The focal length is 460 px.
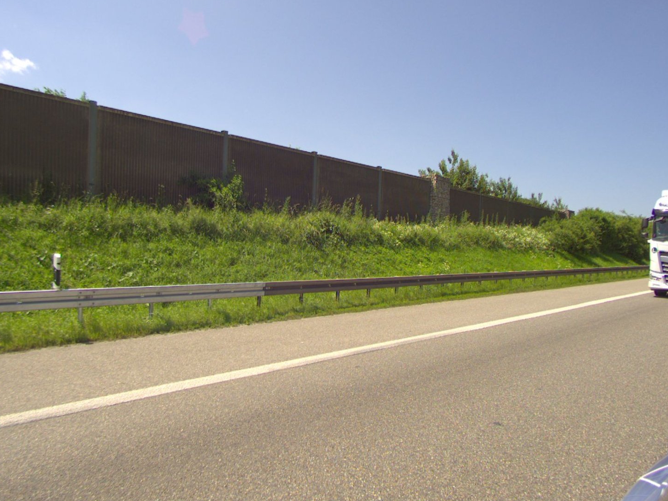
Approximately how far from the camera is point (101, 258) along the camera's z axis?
11.2 metres

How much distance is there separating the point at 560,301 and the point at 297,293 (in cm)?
844

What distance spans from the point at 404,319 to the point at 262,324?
3.19 metres

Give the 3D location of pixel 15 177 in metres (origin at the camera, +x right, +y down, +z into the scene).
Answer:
(-8.99, -1.98, 12.10)

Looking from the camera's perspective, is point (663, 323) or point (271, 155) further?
point (271, 155)

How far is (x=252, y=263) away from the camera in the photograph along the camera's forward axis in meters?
14.3

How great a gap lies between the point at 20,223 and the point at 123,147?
4.57 metres

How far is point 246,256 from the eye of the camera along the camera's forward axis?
14502 mm

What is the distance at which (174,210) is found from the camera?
48.2ft

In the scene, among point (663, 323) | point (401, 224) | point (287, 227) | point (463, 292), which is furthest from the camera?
point (401, 224)

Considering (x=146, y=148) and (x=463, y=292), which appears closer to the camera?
(x=146, y=148)

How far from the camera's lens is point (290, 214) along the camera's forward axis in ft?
60.1

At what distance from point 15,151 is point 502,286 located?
17.0 metres

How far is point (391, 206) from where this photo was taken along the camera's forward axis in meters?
25.5

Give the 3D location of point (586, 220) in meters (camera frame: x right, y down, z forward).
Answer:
(21.49, -2.45, 41.91)

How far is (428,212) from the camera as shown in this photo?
1113 inches

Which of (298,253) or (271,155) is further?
(271,155)

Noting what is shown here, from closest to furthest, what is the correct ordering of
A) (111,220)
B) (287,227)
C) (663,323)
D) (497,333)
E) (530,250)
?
(497,333), (663,323), (111,220), (287,227), (530,250)

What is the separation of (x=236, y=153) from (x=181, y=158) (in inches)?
95.6

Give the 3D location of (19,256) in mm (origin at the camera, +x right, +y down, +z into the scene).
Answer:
(-7246, 134, 9912)

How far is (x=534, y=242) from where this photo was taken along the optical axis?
108 feet

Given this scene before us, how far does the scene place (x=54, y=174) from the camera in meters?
12.9

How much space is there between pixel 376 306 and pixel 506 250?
62.6ft
